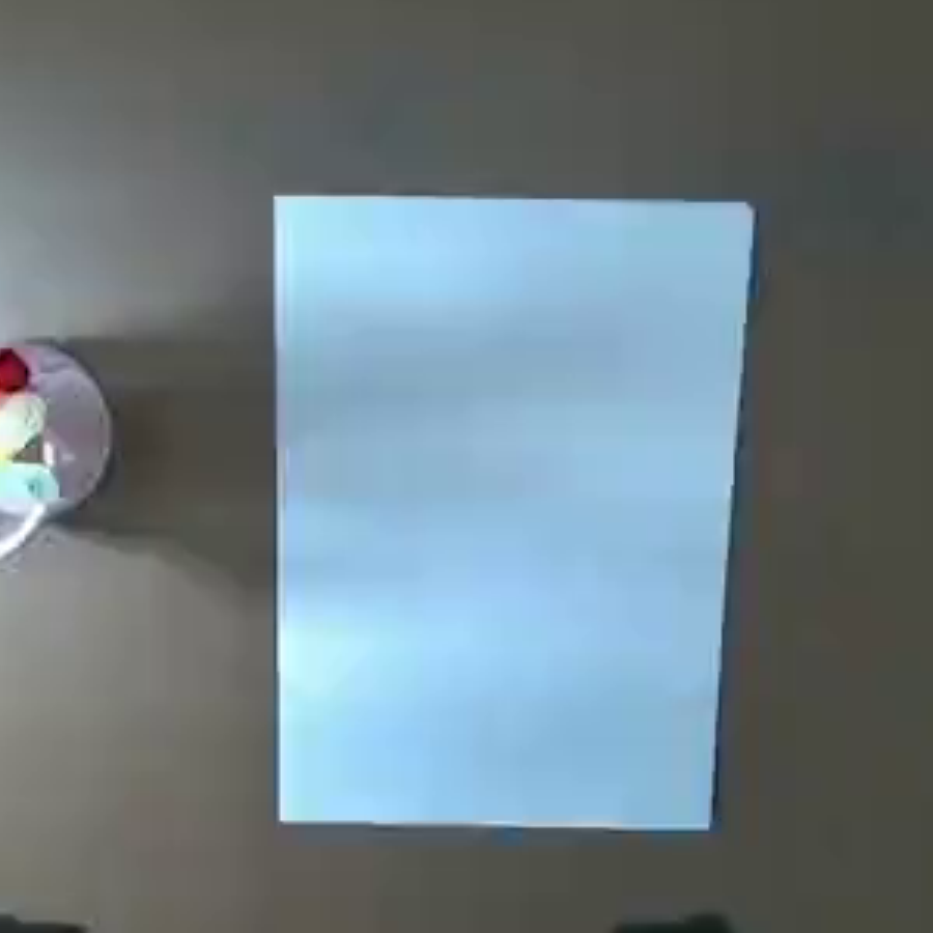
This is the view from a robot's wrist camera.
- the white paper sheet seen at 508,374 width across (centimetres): 21
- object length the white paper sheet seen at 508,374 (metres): 0.29
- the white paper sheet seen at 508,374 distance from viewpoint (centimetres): 55
